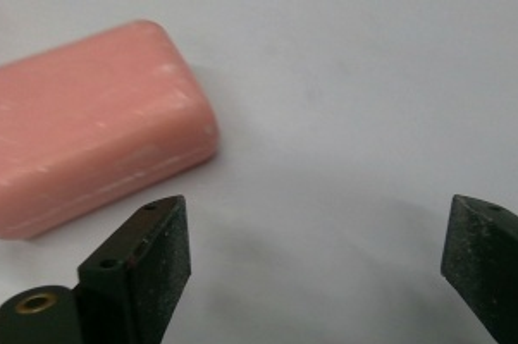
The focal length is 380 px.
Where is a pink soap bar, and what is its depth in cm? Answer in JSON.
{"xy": [81, 122], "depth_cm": 11.0}
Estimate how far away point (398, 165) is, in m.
0.139
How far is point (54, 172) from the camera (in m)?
0.107
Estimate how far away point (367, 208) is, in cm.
13.1
